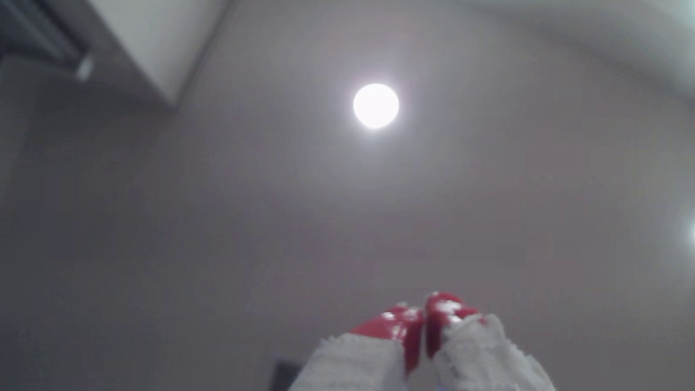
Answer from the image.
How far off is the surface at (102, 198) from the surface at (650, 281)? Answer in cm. 48.2 cm
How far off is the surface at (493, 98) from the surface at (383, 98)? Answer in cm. 9.3 cm
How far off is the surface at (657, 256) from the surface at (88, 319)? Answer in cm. 50.2 cm
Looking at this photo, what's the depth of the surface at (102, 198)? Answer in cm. 41.4 cm
